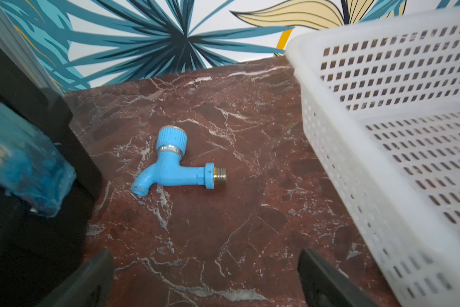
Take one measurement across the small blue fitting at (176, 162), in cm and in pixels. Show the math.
True span ≈ 7.0 cm
Opposite edges: (172, 126), (179, 185)
Span in pixels = √((179 - 172)² + (185 - 126)²) = 59 px
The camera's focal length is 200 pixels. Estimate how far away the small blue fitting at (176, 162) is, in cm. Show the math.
Distance from the camera = focal length · true span / span in pixels = 200 · 7.0 / 59 = 23.7 cm
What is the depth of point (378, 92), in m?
0.242
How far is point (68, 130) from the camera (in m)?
0.186
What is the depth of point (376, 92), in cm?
24.4
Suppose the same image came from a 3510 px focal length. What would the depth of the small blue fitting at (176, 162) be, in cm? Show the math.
Distance from the camera = focal length · true span / span in pixels = 3510 · 7.0 / 59 = 416.4 cm
